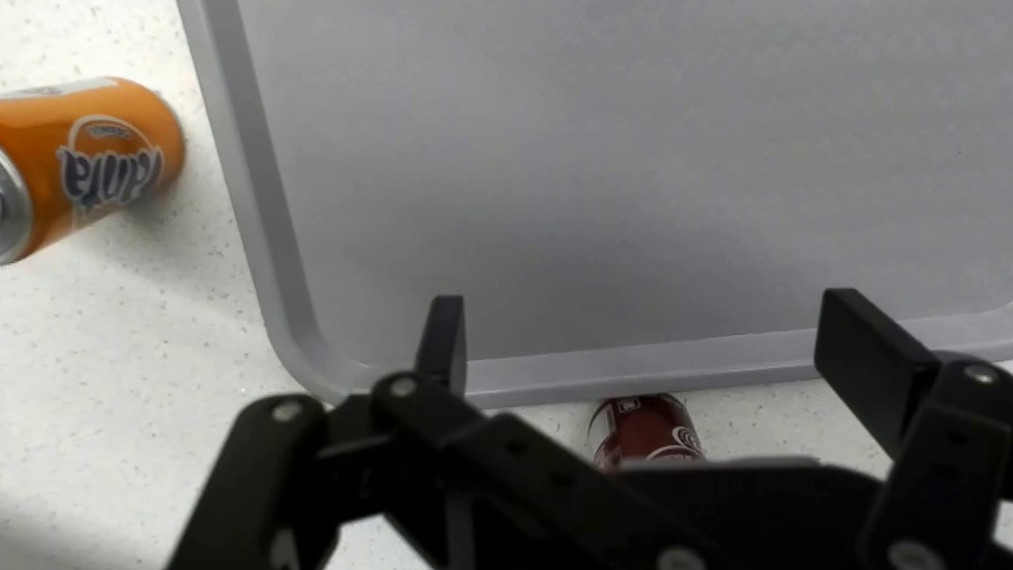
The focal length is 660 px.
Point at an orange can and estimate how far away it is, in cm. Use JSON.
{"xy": [54, 151], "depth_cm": 22.9}
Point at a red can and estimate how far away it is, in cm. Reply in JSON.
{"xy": [642, 430], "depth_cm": 31.7}
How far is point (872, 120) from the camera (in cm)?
30.2
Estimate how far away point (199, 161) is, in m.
0.32
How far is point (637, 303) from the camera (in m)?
0.34
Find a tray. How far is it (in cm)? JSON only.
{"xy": [630, 131], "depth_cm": 30.6}
